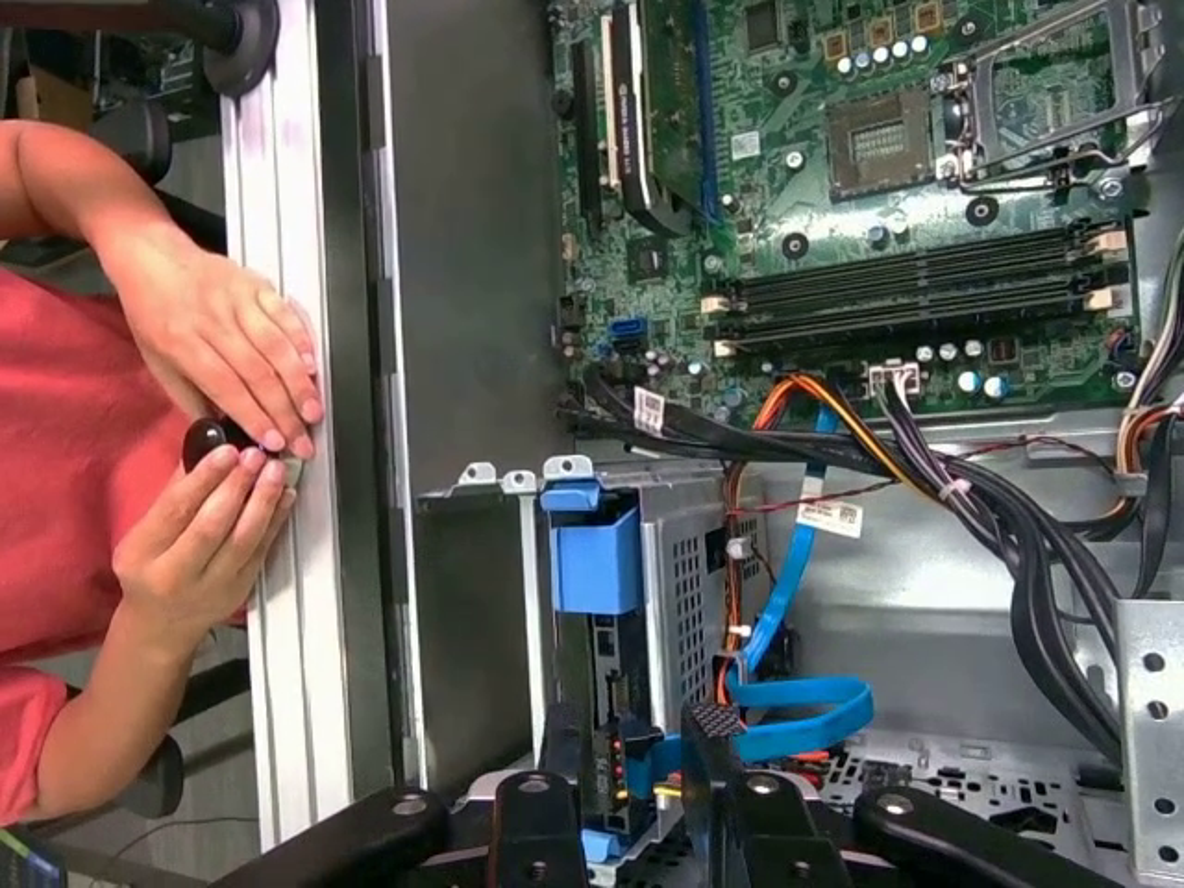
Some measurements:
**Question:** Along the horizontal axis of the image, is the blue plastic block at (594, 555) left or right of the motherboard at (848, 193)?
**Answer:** Left.

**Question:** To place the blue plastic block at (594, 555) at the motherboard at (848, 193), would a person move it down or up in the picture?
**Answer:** Up.

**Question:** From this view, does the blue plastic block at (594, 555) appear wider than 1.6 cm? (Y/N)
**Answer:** Y.

